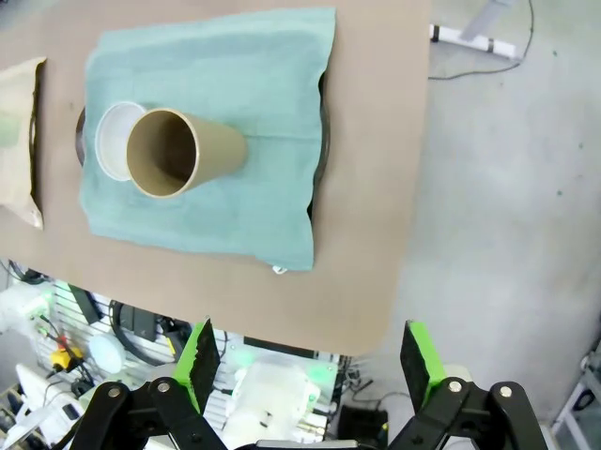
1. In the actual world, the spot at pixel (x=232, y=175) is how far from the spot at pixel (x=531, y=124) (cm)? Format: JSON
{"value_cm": 123.6}
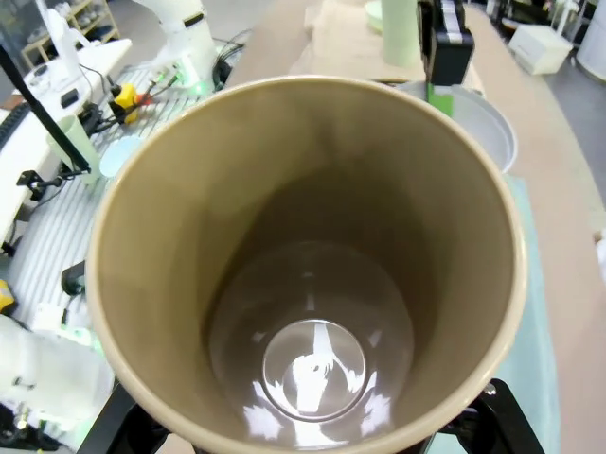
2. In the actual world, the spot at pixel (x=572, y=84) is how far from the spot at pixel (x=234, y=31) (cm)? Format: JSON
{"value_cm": 269.2}
